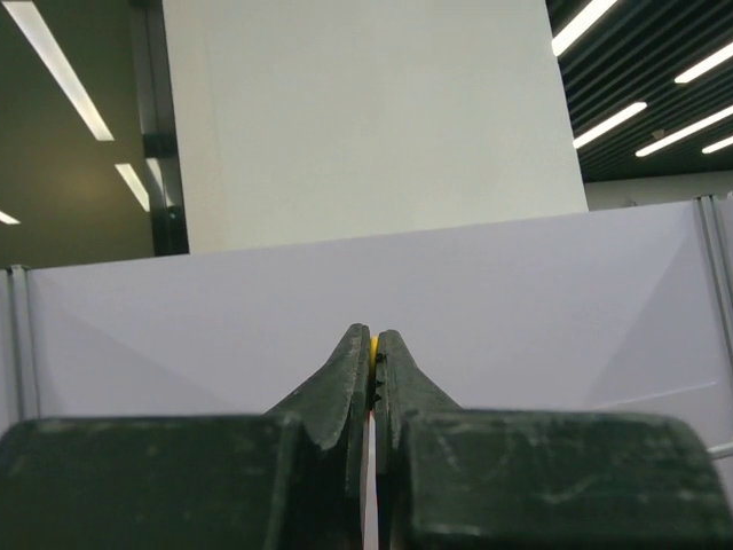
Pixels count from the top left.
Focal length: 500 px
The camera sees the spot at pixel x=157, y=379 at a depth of 0.751 metres.
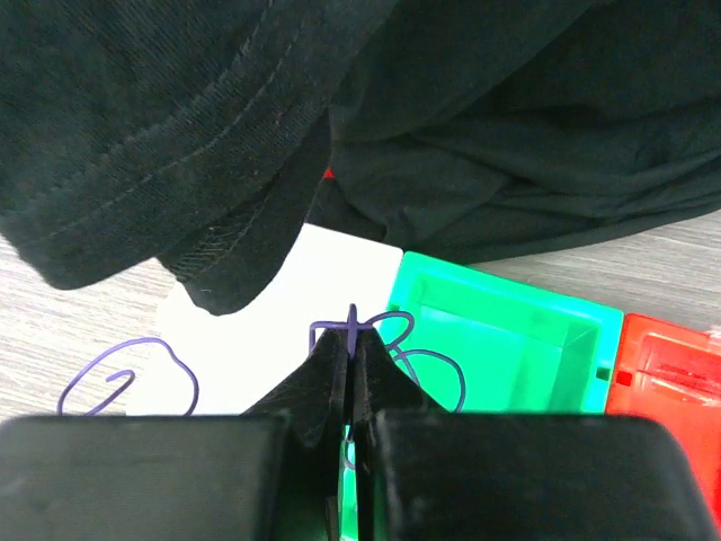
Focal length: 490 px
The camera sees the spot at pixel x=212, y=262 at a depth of 0.097 metres.
